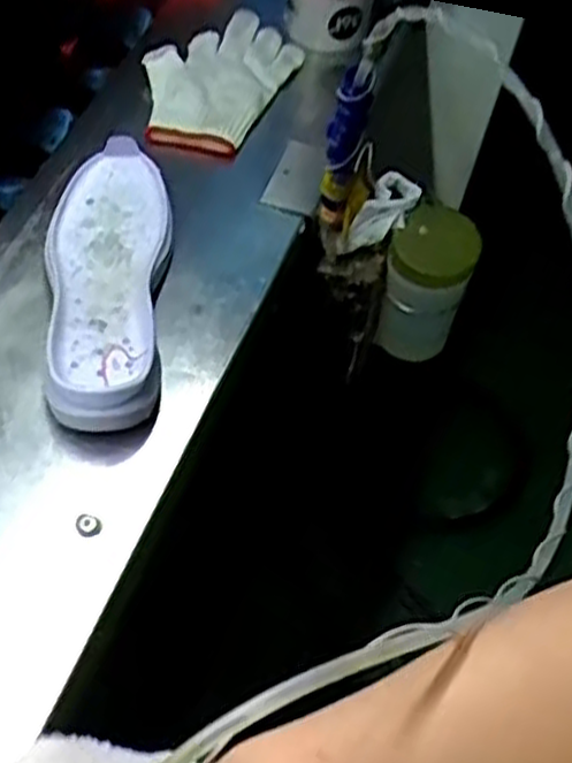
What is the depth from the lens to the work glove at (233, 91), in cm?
82.6
